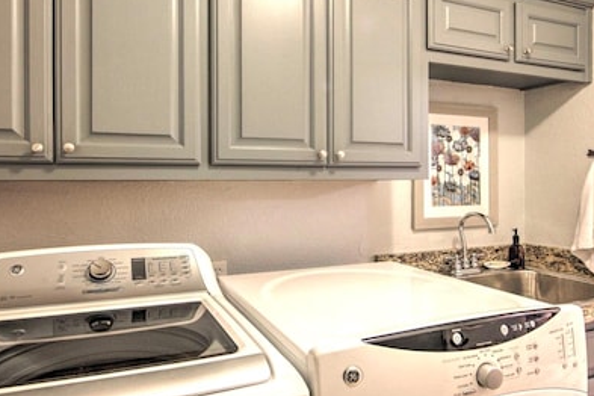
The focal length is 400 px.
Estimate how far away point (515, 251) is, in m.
2.13
